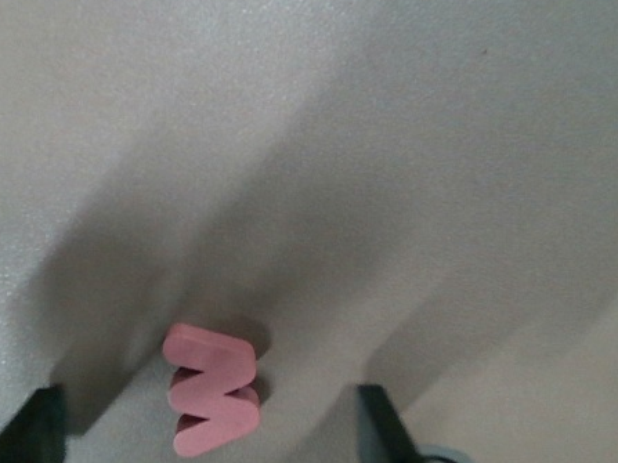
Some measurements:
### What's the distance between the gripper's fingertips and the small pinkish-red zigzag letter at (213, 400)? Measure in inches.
0.7 in

